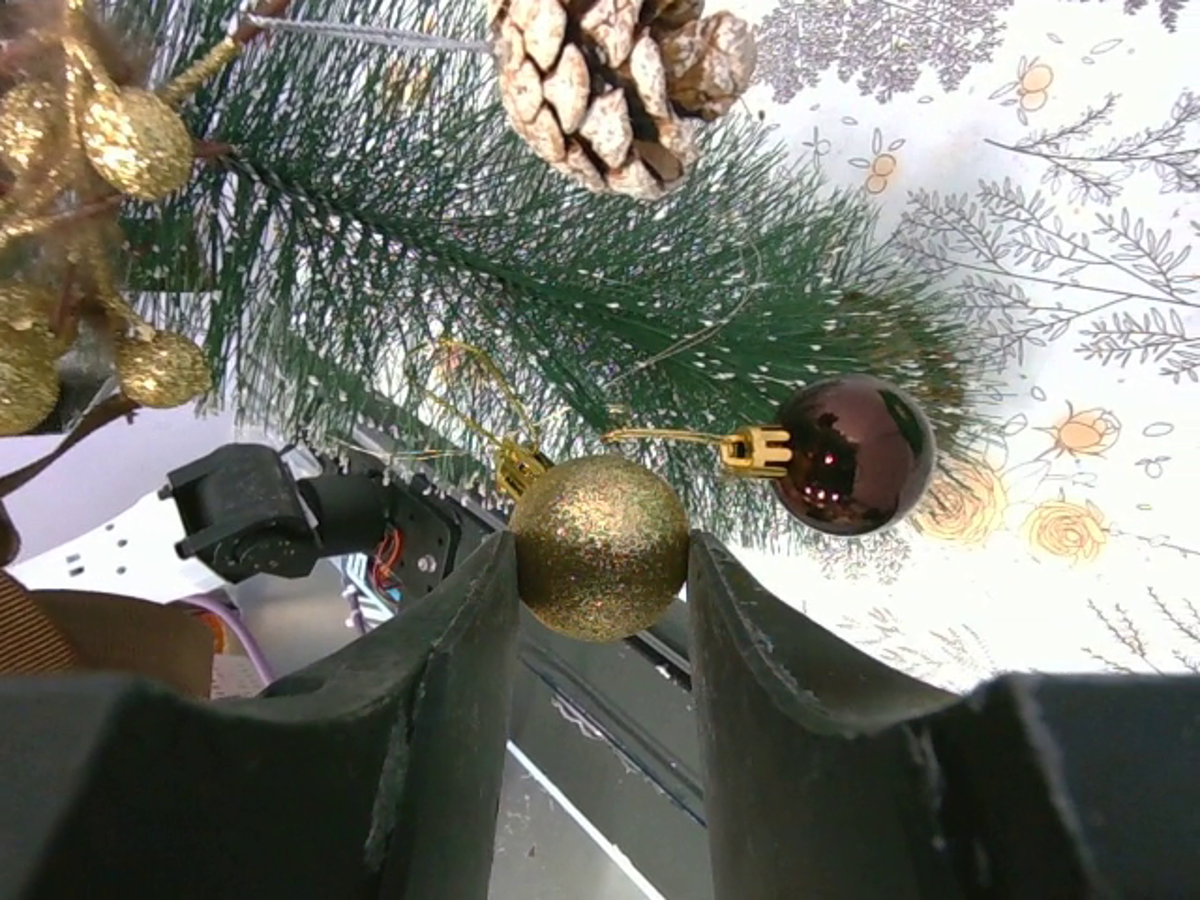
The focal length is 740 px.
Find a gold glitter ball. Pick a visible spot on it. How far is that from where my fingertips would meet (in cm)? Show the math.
Where the fingertips would meet: at (598, 554), depth ≈ 14.9 cm
Gold glitter ball: at (597, 525), depth ≈ 14.0 cm
Forward = object depth − fingertip depth = 14.0 − 14.9 = -0.9 cm
Right of the fingertips ≈ 0.0 cm
Down from the fingertips ≈ -0.6 cm
Distance = √(forward² + right² + down²) = √((-0.9)² + 0.0² + (-0.6)²) = 1.1 cm
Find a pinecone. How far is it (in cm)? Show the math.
Location: (610, 83)
Opposite edges: (503, 100), (735, 100)
Span in pixels = 735 − 503 = 232 px
True span ≈ 3.6 cm
Depth = focal length × true span ÷ span in pixels = 740 × 3.6 ÷ 232 = 11.5 cm
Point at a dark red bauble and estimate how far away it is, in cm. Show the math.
Location: (859, 469)
Opposite edges: (855, 375), (855, 535)
Span in pixels = 535 − 375 = 160 px
True span ≈ 3.6 cm
Depth = focal length × true span ÷ span in pixels = 740 × 3.6 ÷ 160 = 16.6 cm
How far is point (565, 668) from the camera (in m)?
0.460
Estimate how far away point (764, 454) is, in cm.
16.0
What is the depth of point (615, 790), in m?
0.433
